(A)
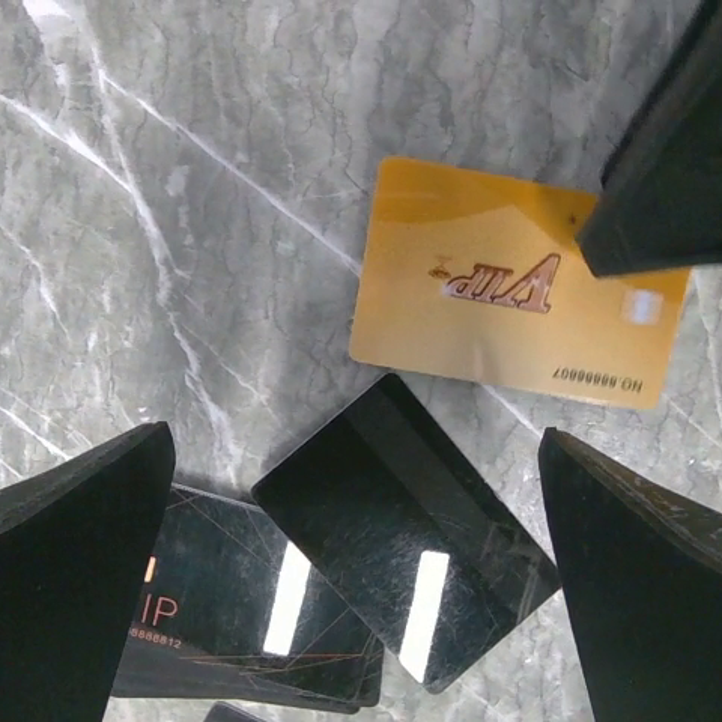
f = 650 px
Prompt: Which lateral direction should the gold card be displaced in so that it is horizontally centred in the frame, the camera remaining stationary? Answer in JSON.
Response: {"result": "left"}

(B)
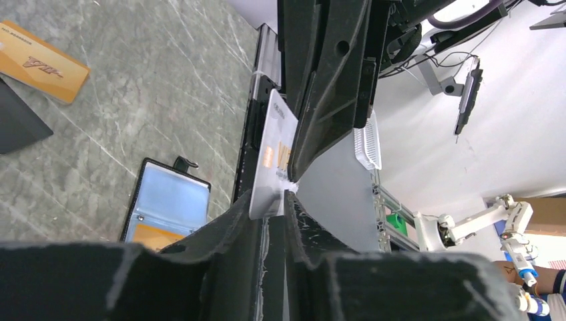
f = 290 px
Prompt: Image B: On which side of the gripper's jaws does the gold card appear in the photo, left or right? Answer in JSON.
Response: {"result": "left"}

